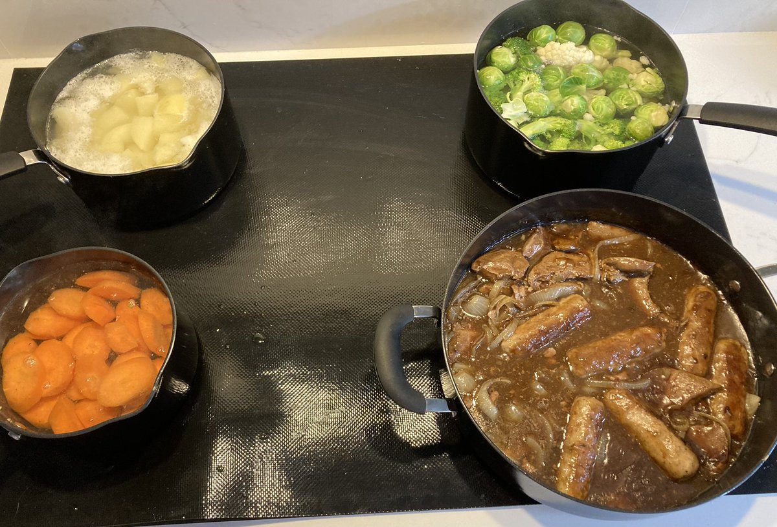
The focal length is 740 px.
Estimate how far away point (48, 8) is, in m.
0.79
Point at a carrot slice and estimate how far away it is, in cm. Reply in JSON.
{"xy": [104, 277], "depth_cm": 64.6}
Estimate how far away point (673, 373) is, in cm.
60.1
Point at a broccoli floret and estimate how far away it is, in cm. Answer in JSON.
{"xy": [550, 126], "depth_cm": 73.7}
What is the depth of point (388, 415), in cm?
66.1
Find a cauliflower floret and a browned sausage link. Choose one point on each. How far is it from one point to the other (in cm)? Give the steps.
Cauliflower floret: at (564, 54), depth ≈ 77.7 cm
Browned sausage link: at (580, 447), depth ≈ 56.9 cm
Offset across the image ≈ 36.3 cm
Depth offset = 77.7 - 56.9 = 20.8 cm
Straight-line distance = sqrt(offset across the image^2 + depth offset^2) = sqrt(36.3^2 + 20.8^2) = 41.8 cm
